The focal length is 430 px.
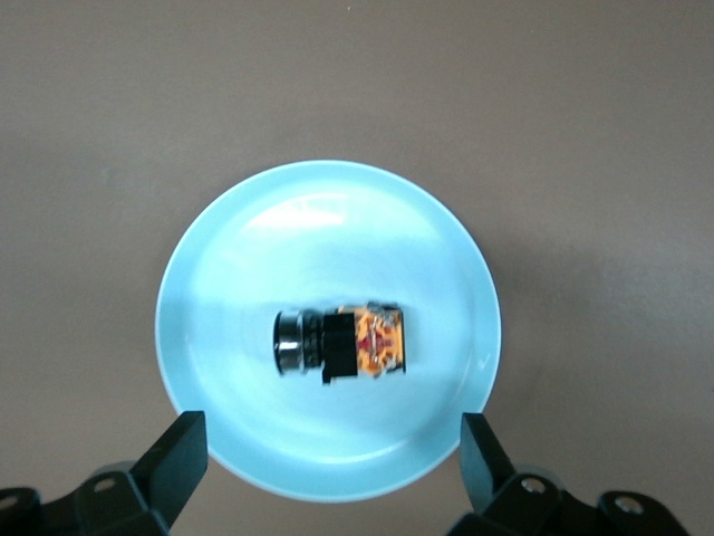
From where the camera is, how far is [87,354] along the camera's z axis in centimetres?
25.6

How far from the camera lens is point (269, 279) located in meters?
0.241

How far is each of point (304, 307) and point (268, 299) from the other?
0.81 inches

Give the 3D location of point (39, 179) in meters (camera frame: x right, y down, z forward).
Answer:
(-0.186, -0.054, 0.248)

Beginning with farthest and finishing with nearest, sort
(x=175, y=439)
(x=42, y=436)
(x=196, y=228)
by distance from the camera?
(x=42, y=436) > (x=196, y=228) > (x=175, y=439)

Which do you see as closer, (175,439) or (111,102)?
(175,439)

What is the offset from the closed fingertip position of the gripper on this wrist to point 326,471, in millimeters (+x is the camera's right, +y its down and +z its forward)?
(-9, 52, 83)

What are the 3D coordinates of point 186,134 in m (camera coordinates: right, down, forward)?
(-0.098, -0.078, 0.242)

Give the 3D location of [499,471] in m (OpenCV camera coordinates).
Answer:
(0.037, 0.053, 0.115)

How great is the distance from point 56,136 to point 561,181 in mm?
286

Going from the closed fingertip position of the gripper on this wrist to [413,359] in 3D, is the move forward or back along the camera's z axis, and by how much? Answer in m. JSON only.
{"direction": "forward", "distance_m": 0.078}

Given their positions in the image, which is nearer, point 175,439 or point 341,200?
point 175,439

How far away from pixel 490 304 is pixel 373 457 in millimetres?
109

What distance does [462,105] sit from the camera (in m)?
0.235

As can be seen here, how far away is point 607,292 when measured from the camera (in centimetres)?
24.0

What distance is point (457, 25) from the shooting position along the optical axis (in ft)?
0.759

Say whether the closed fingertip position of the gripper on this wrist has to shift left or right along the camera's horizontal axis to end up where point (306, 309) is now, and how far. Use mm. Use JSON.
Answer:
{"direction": "left", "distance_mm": 20}

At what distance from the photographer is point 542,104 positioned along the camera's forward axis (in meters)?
0.233

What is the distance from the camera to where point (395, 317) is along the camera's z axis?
0.222 metres

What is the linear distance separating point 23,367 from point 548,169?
12.86 inches

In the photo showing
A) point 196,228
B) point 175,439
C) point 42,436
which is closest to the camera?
point 175,439

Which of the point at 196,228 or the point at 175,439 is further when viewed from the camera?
the point at 196,228

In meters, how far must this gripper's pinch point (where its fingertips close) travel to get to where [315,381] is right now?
0.085

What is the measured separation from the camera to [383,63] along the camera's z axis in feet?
0.770

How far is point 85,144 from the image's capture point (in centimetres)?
24.5

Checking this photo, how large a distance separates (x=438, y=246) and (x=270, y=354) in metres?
0.112

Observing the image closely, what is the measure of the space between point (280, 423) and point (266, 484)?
3.3 centimetres
